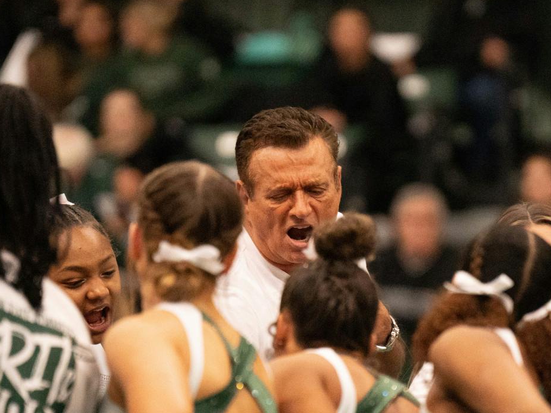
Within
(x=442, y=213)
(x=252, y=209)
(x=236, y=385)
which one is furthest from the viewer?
(x=442, y=213)

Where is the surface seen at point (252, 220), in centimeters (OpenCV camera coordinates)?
(-6, 4, 768)

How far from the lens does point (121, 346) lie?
208 inches

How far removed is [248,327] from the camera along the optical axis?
7173 mm

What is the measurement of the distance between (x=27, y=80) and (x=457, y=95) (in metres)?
2.64

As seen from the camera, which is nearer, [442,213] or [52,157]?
[52,157]

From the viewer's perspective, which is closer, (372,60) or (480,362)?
(480,362)

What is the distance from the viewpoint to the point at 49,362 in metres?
5.43

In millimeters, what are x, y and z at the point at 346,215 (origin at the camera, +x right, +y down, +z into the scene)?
(153, 19, 6295)

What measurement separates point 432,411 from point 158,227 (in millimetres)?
828

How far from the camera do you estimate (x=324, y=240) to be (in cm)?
615

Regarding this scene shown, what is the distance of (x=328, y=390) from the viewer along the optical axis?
5882 mm

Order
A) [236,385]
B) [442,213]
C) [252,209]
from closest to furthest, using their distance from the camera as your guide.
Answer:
[236,385] → [252,209] → [442,213]

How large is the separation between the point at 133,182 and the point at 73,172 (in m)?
0.37

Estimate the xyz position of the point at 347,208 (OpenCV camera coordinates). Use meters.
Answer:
(0.41, 0.01, 16.68)

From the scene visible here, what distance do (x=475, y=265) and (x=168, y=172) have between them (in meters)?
0.81

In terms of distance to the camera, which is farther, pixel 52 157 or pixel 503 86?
pixel 503 86

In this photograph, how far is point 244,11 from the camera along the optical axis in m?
20.6

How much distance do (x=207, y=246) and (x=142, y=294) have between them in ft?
0.84

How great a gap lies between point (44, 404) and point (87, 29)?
42.3 feet

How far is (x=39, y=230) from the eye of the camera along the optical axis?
553 cm

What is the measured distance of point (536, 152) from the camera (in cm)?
1694

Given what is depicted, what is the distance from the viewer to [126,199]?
16.5 metres
